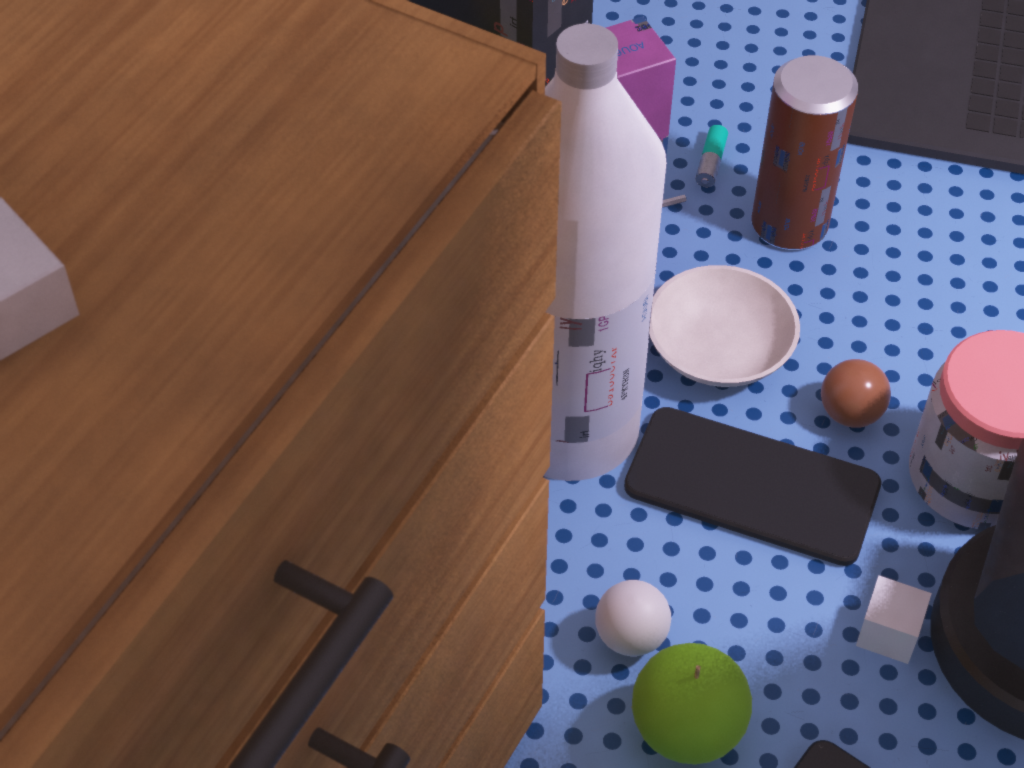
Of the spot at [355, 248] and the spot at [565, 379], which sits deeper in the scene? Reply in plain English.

The spot at [565, 379], it's more distant.

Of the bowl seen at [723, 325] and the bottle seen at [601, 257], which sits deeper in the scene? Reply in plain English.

The bowl, it's more distant.

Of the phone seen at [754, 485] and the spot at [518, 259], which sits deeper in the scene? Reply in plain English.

The phone seen at [754, 485], it's more distant.

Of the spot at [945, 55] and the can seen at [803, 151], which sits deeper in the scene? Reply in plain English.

The spot at [945, 55], it's more distant.

